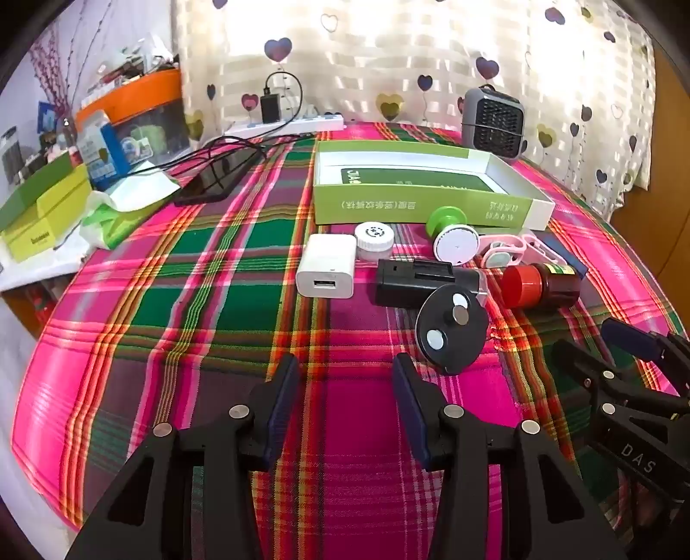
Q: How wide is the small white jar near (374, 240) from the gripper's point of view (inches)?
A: I'd estimate 1.0 inches.
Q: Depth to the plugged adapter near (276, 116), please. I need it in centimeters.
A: Around 46.1 centimeters.
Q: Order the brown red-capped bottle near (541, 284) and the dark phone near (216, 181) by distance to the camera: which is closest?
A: That would be the brown red-capped bottle.
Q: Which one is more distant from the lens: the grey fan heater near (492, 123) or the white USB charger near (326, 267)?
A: The grey fan heater.
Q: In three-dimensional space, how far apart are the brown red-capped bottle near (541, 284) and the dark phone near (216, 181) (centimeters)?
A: About 34.1 centimeters apart.
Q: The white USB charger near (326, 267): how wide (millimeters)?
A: About 31 millimeters, judging by the image.
